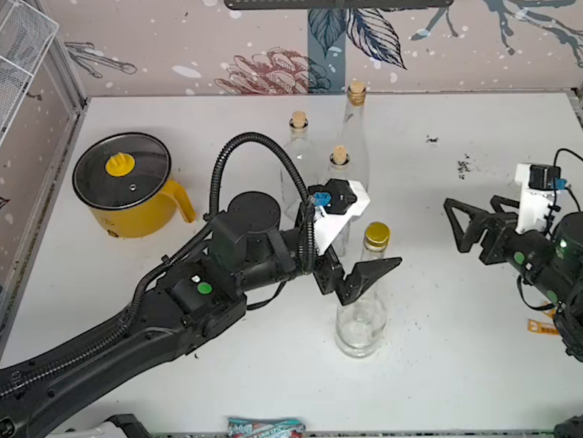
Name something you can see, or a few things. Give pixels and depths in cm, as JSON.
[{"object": "yellow pot with glass lid", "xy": [127, 191], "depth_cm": 92.1}]
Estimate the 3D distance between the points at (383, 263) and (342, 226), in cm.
7.9
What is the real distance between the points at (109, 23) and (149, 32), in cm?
8.2
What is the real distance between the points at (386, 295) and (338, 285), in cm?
20.0
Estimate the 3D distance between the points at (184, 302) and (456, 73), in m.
0.880
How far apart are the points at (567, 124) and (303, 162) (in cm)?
68.3
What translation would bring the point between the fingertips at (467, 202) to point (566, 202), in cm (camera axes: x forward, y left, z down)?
-12.2, -8.6, -1.3
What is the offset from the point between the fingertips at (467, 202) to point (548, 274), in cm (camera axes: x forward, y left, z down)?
-14.1, -5.6, 7.3
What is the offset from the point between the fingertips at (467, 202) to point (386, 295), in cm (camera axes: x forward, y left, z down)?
2.6, 11.7, 14.6
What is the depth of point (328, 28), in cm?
115.0
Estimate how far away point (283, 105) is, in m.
1.260
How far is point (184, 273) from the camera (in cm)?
57.9
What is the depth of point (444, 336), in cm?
87.9
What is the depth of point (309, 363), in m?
0.863
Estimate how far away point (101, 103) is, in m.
1.245
